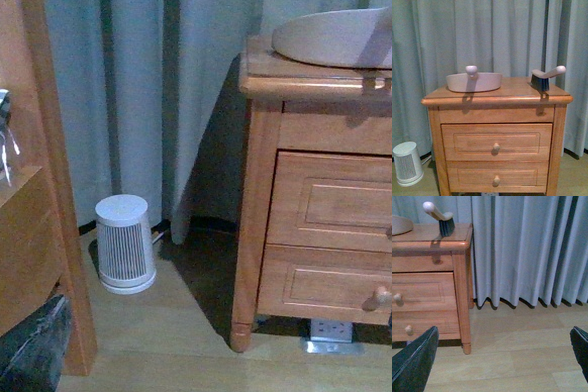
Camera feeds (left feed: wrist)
| the small white fan heater seen at (x=125, y=245) real-world length | 223 mm |
| the small white fan heater seen at (x=125, y=245) physical width | 118 mm |
| the dustpan seen at (x=356, y=36) observed depth | 486 mm |
